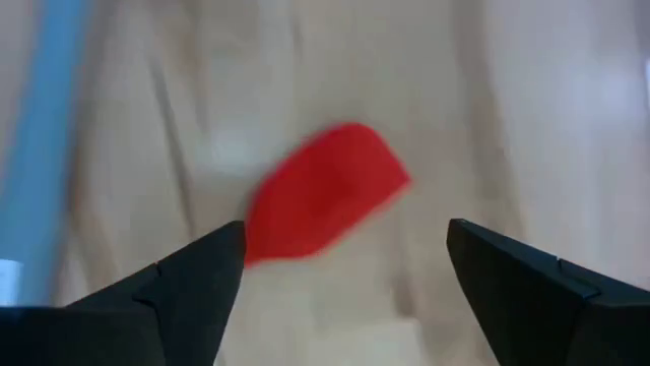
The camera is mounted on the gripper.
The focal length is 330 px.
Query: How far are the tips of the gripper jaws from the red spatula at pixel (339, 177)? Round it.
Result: 3 cm
